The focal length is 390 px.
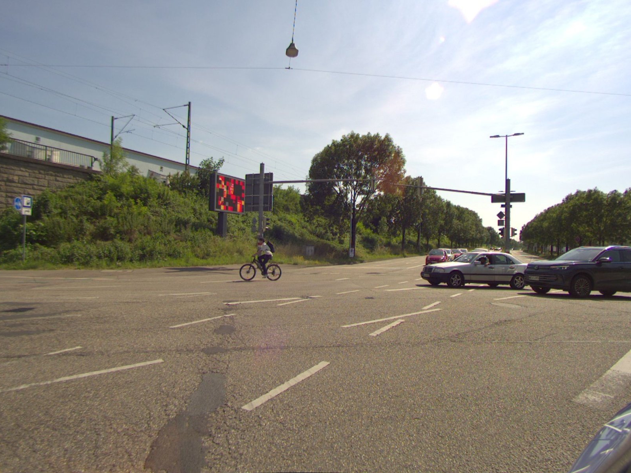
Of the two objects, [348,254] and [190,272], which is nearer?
[190,272]

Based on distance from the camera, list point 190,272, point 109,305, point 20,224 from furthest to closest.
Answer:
point 20,224 → point 190,272 → point 109,305

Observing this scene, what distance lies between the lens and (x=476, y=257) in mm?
15282

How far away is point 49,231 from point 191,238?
26.3 feet

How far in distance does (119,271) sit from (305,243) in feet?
73.6

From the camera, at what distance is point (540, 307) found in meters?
9.18

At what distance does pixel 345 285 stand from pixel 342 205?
32.0 metres

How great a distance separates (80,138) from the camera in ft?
176

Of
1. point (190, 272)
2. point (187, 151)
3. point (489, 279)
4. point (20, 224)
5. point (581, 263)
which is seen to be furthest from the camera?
point (187, 151)

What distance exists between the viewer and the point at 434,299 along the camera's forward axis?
10.0 m

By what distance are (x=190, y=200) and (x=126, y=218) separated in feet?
31.3

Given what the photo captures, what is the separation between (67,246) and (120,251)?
8.57ft

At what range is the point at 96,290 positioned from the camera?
11751 mm

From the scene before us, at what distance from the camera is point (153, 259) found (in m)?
22.5

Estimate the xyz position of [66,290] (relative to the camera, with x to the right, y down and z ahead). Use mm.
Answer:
(-7677, 1589, 11808)

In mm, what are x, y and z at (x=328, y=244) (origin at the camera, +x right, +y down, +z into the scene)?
(1378, 832, 43518)

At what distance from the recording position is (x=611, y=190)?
1755 inches

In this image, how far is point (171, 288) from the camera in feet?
41.7

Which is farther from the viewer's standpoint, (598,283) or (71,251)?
(71,251)

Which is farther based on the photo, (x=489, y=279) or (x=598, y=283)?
(x=489, y=279)

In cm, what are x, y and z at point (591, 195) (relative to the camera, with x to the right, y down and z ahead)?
(3104, -448, 4510)

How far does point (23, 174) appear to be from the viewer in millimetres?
23882

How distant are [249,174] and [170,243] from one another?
6617mm
